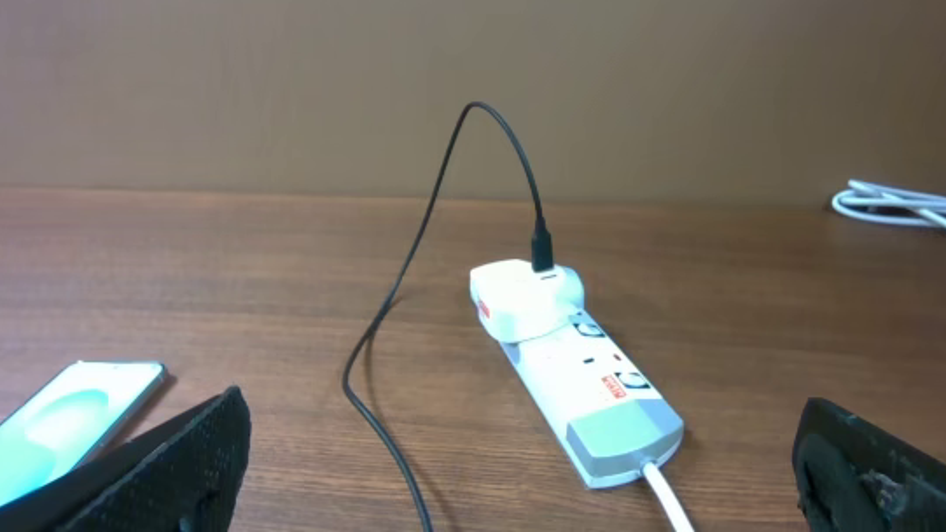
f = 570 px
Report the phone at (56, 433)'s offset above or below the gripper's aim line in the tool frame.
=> The TCP, moving up or down in the gripper's own frame to center on the phone at (56, 433), needs to go 0.181 m down.
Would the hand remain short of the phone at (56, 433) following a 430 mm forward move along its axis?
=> no
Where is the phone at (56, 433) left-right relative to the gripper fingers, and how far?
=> Roughly 0.273 m to the left for the phone at (56, 433).
